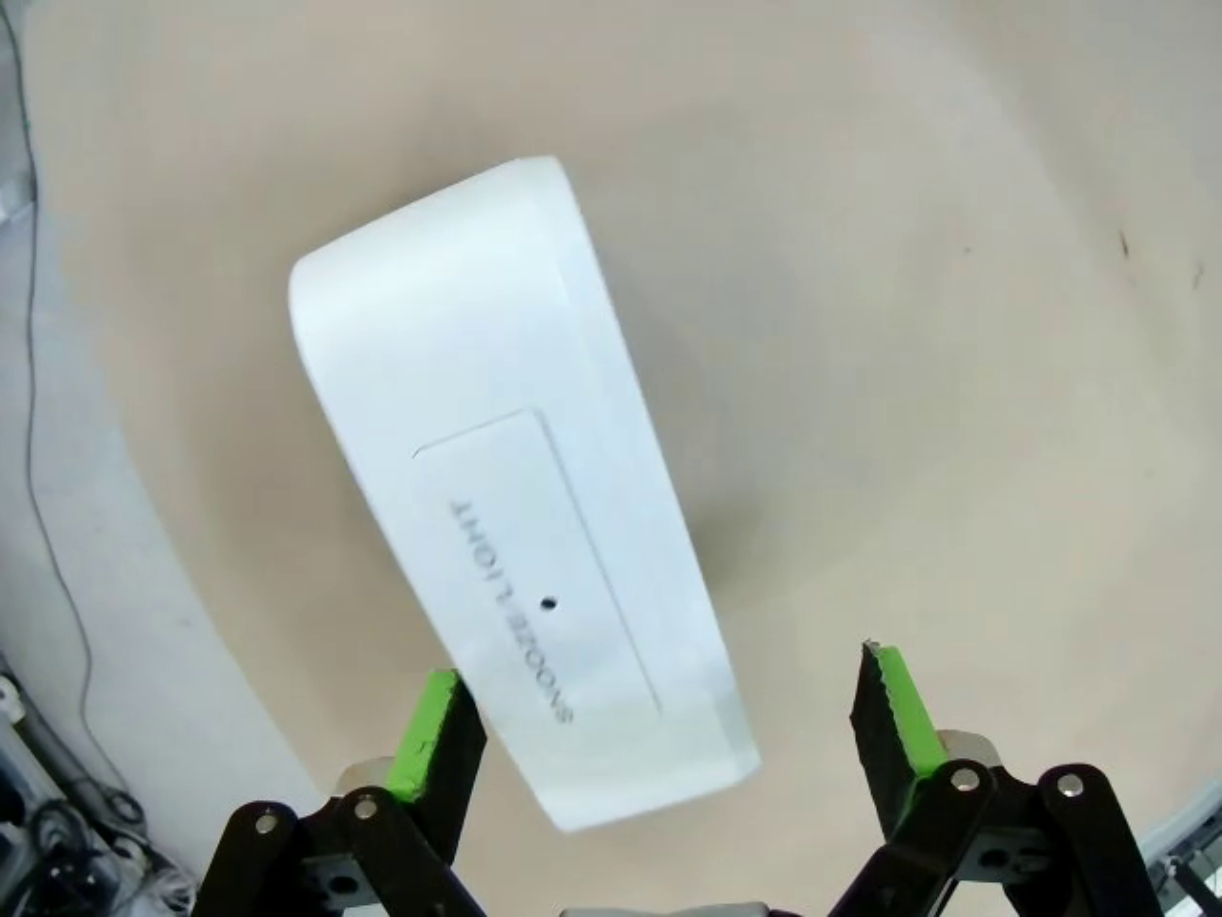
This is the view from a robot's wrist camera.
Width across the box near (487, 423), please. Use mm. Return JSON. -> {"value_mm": 46}
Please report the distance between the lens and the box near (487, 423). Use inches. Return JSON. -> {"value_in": 4.1}
